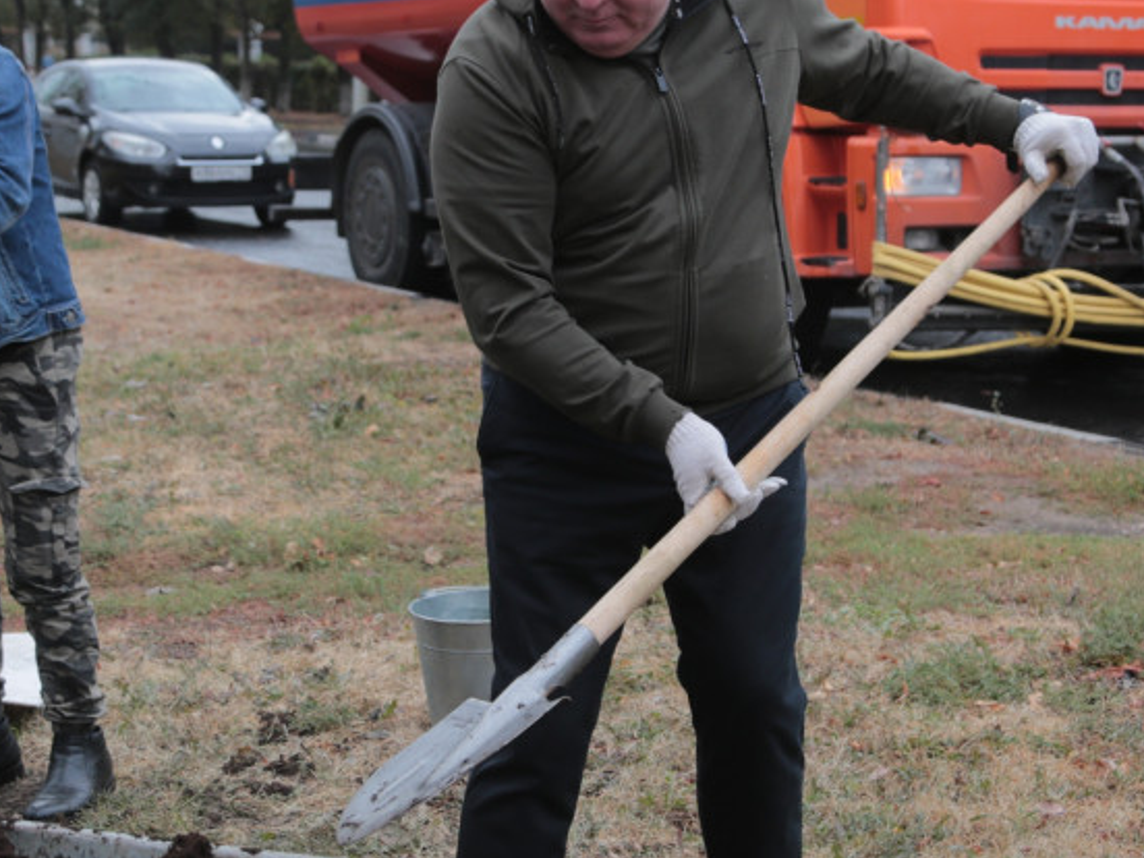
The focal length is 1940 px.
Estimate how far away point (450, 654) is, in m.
4.578
